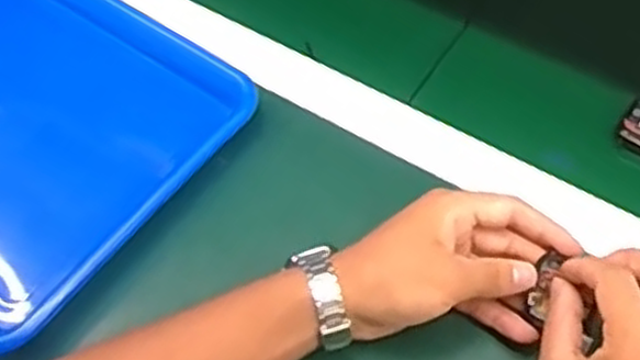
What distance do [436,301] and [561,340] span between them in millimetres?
65

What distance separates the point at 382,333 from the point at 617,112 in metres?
0.234

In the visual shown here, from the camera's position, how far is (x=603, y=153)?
55.8 cm

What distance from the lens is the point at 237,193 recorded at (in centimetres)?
57.2

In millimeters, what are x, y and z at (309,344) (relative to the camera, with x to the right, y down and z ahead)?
(-6, 88, 448)

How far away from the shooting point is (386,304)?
0.436 meters

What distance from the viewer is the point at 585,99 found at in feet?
1.854

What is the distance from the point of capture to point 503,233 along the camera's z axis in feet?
1.527

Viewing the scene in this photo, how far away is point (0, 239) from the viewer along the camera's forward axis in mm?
550

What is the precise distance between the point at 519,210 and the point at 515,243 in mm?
21

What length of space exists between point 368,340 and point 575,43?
49.8 centimetres

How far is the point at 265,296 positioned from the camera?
44.1 centimetres

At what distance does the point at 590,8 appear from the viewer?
0.818 metres

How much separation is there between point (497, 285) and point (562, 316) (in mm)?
39

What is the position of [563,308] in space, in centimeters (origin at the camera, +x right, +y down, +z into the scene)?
(12.7, 6.7, 43.2)

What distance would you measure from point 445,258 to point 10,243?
0.298 m

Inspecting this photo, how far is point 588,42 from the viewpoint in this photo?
33.11 inches

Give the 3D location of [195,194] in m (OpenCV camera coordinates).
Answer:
(-0.085, 0.010, 0.560)
